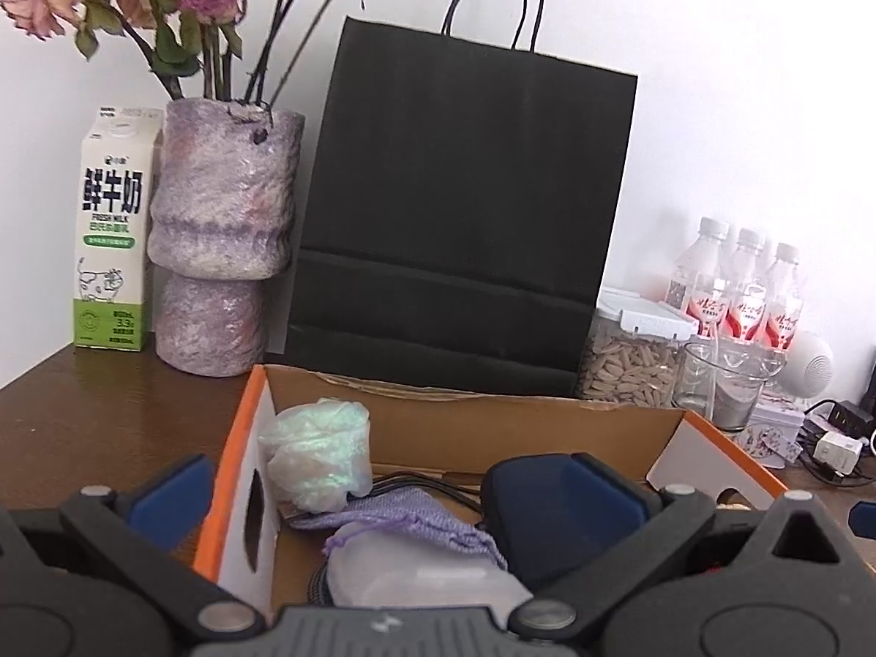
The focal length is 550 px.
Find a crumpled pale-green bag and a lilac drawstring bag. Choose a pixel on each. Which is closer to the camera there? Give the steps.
Crumpled pale-green bag: at (320, 456), depth: about 27.3 cm
Lilac drawstring bag: at (401, 511), depth: about 23.6 cm
Comparison: 23.6 < 27.3
Closer to the camera: lilac drawstring bag
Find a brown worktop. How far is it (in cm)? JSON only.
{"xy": [50, 419], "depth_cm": 35.4}
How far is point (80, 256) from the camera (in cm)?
46.1
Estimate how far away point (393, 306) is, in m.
0.46
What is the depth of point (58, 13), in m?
0.31
